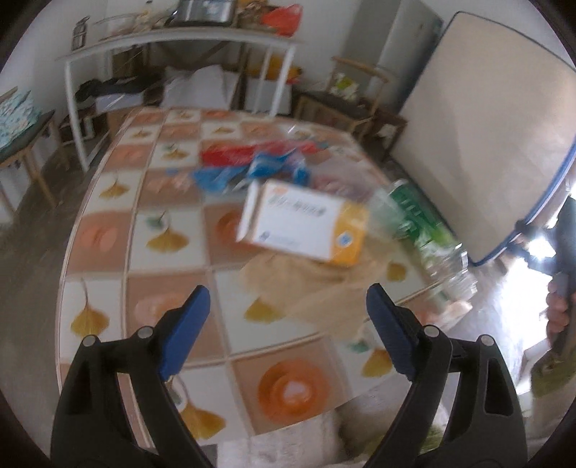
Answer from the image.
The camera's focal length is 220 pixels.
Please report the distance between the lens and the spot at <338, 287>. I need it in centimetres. I'd say 24.5 cm.
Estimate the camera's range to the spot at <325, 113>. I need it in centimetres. I'd say 147.1 cm.
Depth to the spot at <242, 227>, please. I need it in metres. I'd estimate 0.242 m.
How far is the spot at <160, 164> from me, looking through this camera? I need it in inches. That's 12.7 in.
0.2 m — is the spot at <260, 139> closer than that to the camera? no
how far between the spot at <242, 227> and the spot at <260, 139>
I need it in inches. Straight line: 11.2 in.
